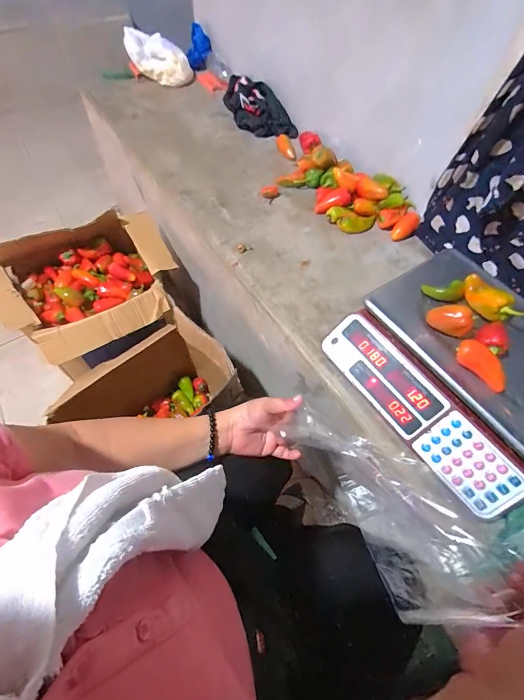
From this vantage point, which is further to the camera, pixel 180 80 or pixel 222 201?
pixel 180 80

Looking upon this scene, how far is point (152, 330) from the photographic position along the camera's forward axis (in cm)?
88.7

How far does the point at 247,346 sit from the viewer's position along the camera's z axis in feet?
3.733

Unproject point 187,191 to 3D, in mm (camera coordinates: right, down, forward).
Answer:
(-187, -398, 884)

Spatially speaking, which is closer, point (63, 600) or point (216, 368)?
point (63, 600)

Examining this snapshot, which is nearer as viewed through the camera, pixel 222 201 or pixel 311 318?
pixel 311 318

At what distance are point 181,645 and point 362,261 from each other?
0.728 metres

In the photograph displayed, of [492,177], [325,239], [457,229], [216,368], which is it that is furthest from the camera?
[216,368]

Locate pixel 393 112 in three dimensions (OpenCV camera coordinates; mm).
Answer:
(308, -560, 834)

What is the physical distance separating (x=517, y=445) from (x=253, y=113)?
1.023 metres

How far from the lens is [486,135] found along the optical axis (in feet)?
1.898

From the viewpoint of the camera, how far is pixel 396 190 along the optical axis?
0.807m

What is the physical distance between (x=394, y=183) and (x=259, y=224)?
1.047 ft

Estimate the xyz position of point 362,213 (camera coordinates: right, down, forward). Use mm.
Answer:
(236, -323, 833)

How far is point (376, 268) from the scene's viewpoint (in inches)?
29.97

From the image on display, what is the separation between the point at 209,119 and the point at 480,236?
0.844 metres

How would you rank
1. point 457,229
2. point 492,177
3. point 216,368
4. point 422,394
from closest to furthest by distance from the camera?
point 422,394 → point 492,177 → point 457,229 → point 216,368

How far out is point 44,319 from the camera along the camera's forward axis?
0.873m

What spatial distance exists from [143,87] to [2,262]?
739mm

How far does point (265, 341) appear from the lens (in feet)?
2.520

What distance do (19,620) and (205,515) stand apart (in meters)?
0.169

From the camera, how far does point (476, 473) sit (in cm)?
48.9

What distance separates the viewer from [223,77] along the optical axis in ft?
3.768
